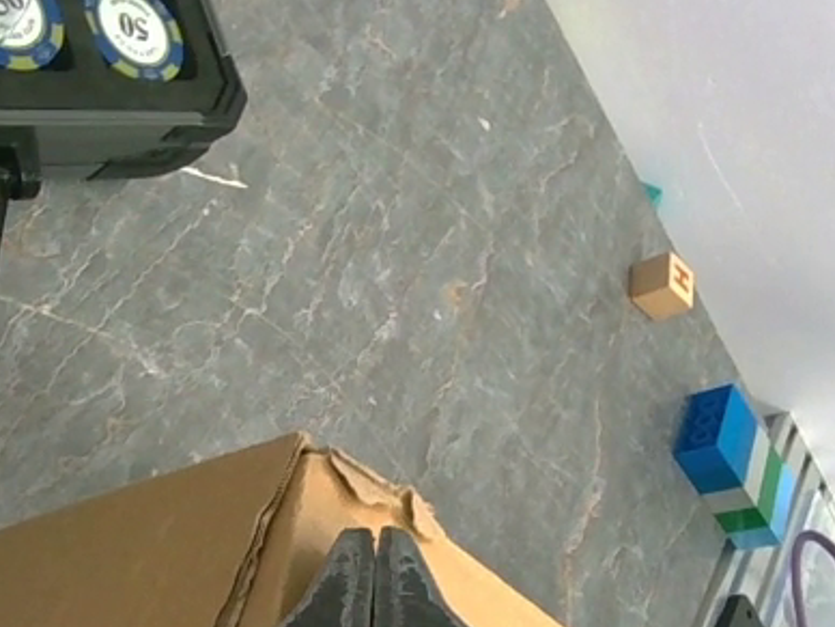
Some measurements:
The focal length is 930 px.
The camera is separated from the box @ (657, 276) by 61.5 cm.
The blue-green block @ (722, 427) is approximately 5.0 cm in width.
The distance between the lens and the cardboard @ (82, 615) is 19.5 cm.
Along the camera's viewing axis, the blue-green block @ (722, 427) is 60.9 cm out.
